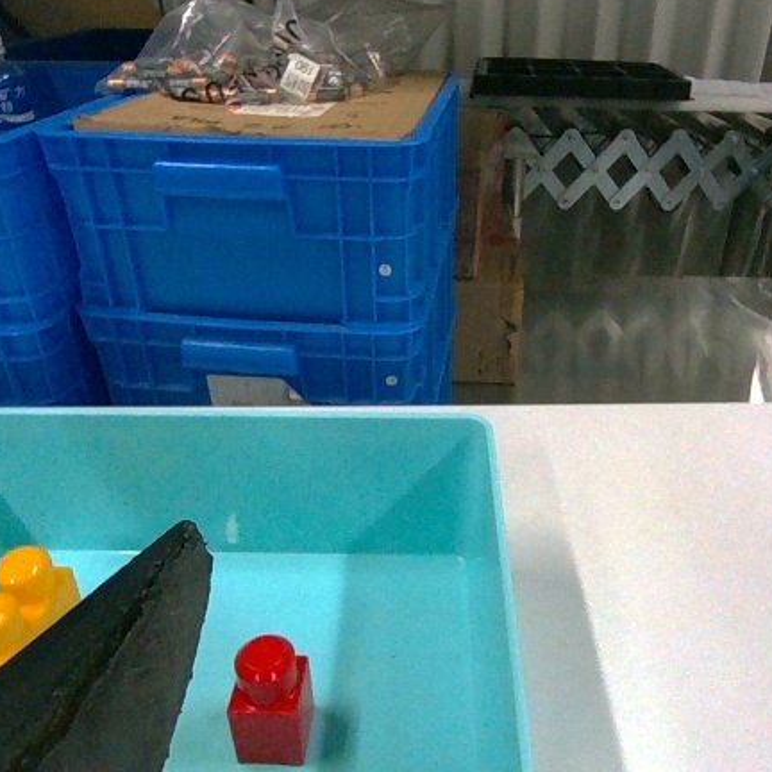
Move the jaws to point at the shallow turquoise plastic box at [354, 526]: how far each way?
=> 2.3 inches left, 9.2 inches down
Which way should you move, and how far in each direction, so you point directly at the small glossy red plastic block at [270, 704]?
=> 3.2 inches left, 8.4 inches down
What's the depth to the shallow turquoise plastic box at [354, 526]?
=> 17.1 inches
